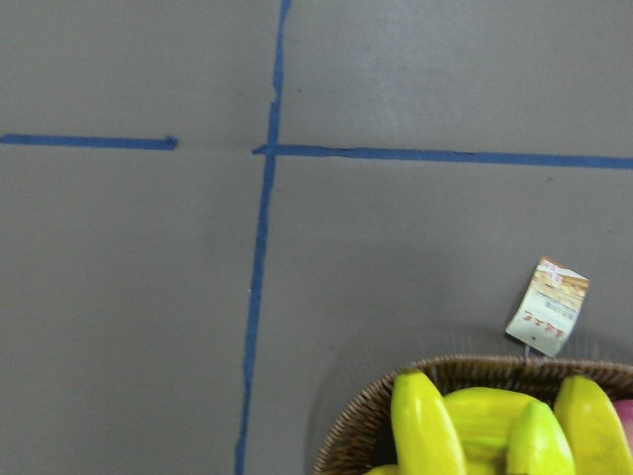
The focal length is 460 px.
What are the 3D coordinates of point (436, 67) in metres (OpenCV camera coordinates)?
(0.107, -0.152, 0.413)

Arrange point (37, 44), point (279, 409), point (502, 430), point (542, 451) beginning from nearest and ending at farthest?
point (542, 451) → point (502, 430) → point (279, 409) → point (37, 44)

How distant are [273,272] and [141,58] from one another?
242 millimetres

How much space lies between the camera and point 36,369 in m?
0.397

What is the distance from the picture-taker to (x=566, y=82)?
0.403 m

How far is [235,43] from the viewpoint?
43.2cm

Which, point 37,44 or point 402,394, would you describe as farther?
point 37,44

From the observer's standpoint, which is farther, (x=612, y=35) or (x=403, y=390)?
(x=612, y=35)

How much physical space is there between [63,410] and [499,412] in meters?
0.352

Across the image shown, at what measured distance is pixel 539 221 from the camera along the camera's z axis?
0.386m

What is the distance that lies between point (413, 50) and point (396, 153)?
9.9 centimetres

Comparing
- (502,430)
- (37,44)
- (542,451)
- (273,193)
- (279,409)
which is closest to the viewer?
(542,451)

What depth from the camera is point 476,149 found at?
1.310 feet

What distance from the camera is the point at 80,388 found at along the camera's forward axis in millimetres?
392

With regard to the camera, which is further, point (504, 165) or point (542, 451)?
point (504, 165)

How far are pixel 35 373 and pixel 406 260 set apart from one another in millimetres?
336

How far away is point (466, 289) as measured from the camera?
0.382 meters

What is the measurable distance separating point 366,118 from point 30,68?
33.0 cm

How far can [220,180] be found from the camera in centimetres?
41.2

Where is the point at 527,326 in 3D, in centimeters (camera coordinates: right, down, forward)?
(16.7, 7.2, 36.4)

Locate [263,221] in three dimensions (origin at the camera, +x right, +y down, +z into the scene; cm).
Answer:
(-4.8, -1.3, 40.3)

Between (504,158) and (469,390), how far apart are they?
19.8 centimetres

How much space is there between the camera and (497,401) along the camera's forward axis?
0.318 m
